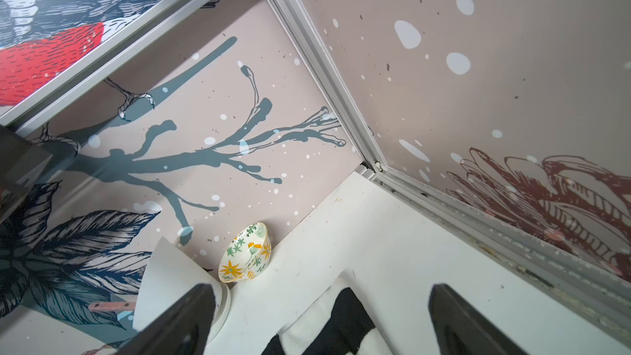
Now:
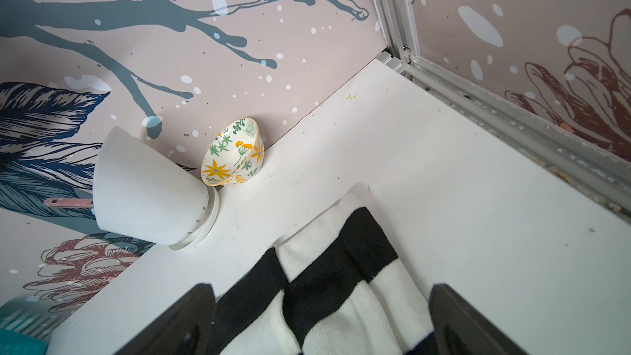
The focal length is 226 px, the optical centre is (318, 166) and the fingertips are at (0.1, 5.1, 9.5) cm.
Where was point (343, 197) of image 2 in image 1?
[333, 282]
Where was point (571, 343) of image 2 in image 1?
out of view
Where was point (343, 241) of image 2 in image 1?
[334, 320]
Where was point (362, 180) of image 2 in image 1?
[348, 266]
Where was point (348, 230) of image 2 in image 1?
[337, 310]
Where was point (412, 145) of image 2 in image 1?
[382, 235]
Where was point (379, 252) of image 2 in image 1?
[360, 324]
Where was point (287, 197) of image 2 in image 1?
[289, 288]
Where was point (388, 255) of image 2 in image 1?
[367, 326]
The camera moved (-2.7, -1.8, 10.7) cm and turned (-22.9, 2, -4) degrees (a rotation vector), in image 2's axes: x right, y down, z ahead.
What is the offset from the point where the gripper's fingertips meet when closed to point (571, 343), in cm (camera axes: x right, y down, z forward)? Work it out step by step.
Match in image 1: out of view, so can't triangulate
Depth: about 15.6 cm
Right of the camera: about 17.5 cm
Down from the camera: about 11.5 cm
Offset = (right, down, depth) - fingertips = (17.5, 11.5, 15.6) - (0.1, 5.1, 9.5) = (17.4, 6.4, 6.1) cm
Between the fingers? no
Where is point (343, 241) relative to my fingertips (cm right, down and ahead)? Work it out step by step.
Match in image 1: (334, 320)
Lens distortion: small, but non-square pixels can throw off triangulation
Depth: about 25.8 cm
Right of the camera: about 2.9 cm
Down from the camera: about 8.0 cm
Offset = (right, down, depth) - fingertips = (2.9, 8.0, 25.8) - (0.1, 5.1, 9.5) = (2.8, 2.9, 16.3) cm
Between the fingers? no
